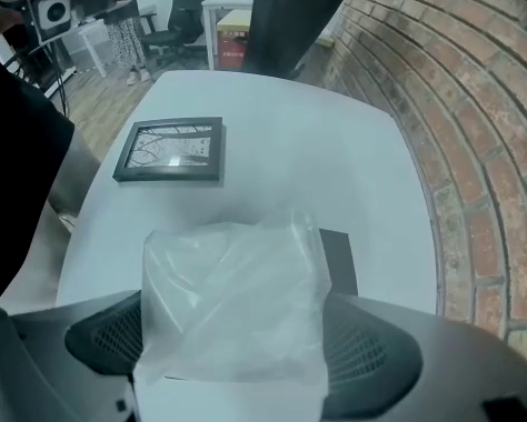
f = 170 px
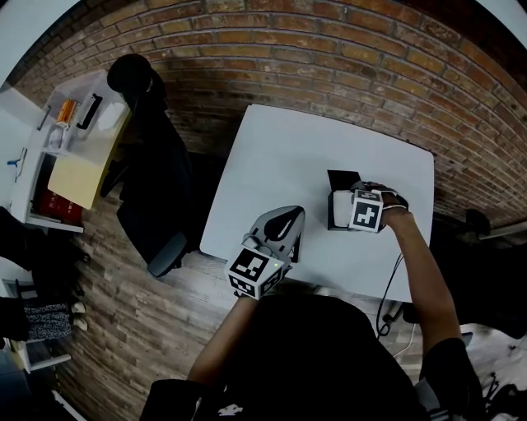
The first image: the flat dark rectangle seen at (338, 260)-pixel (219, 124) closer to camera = flat dark rectangle seen at (338, 260)
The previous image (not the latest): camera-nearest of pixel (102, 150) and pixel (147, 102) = pixel (147, 102)
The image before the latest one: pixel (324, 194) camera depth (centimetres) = 24.1
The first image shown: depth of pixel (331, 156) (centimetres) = 27.2
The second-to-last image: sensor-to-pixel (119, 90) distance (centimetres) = 132.9
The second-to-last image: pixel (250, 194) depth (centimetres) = 22.2
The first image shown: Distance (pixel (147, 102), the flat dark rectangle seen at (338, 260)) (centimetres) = 43.9
